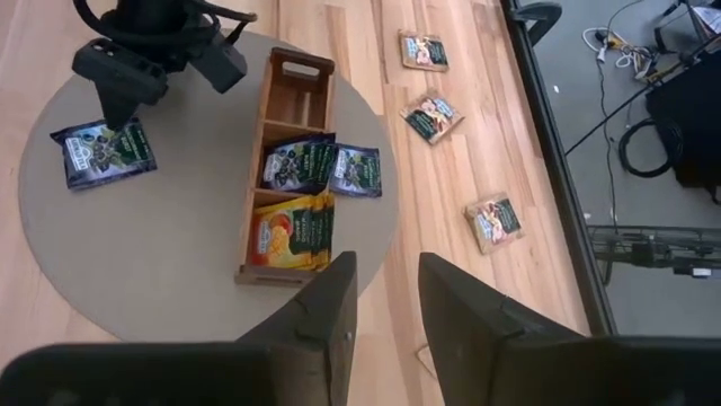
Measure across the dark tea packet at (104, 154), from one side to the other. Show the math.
Physical span ≈ 6.3 cm
Edge pixels: (95, 122), (112, 181)
Span in the image = sqrt((112 - 95)^2 + (181 - 122)^2) = 61 px
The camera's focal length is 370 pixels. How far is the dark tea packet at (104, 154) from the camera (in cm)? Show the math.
Depth = focal length * physical span / span in the image = 370 * 6.3 / 61 = 38.2 cm
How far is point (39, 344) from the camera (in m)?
0.297
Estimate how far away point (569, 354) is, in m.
0.044
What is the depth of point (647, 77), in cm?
217.6
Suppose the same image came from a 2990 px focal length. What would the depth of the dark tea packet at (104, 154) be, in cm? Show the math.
Depth = focal length * physical span / span in the image = 2990 * 6.3 / 61 = 308.8 cm
